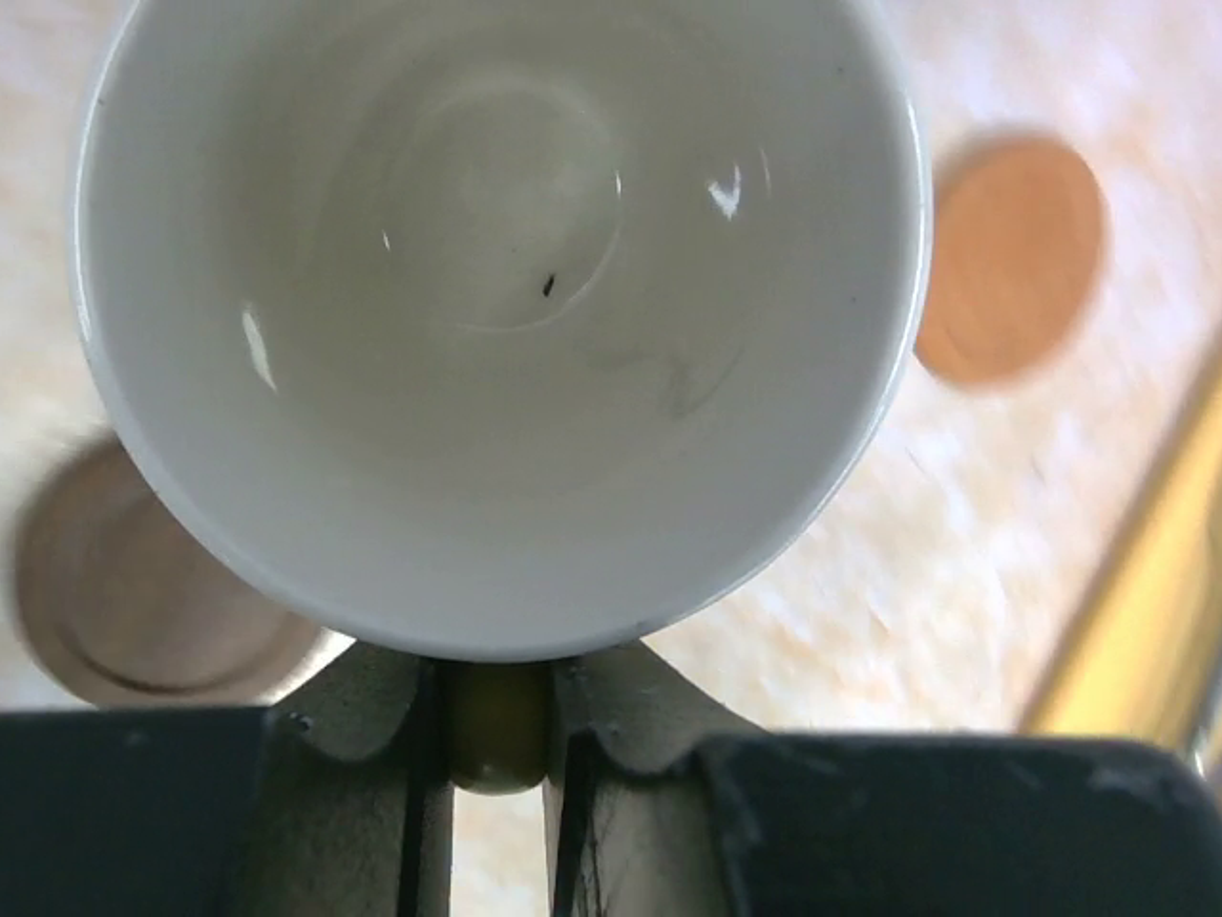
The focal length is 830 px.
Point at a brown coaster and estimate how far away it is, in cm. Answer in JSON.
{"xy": [1020, 224], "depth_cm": 29.4}
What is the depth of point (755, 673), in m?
0.321
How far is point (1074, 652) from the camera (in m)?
0.374
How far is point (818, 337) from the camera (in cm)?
9.4
